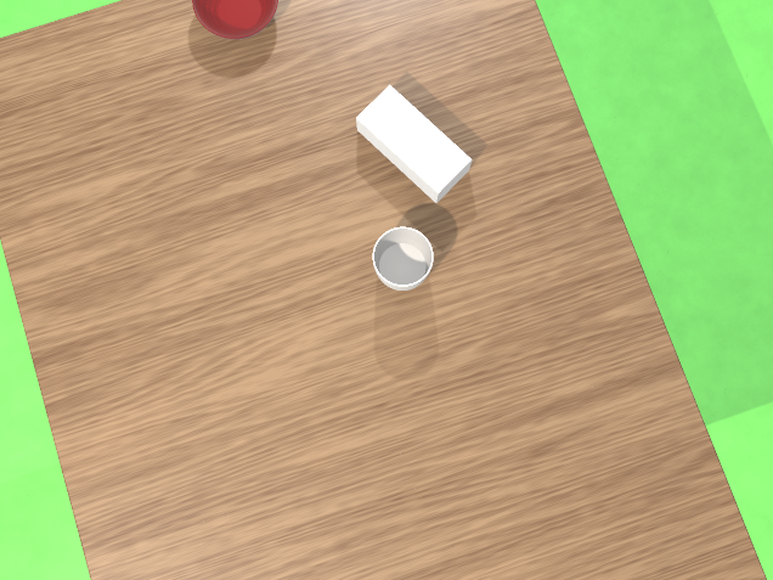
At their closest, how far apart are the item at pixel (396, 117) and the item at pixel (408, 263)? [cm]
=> 5.8 centimeters
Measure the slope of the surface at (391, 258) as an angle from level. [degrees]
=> 0°
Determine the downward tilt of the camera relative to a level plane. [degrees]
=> 80°
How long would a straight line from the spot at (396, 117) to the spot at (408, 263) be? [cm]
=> 18.4 centimeters
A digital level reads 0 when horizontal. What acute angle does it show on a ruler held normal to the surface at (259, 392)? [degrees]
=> 90°
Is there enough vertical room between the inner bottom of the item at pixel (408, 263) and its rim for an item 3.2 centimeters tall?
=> yes
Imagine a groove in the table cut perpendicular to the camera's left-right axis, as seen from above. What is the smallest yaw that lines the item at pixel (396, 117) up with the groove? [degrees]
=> 44°
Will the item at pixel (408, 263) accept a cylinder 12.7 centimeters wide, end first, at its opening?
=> no
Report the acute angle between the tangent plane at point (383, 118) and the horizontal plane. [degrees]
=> 0°
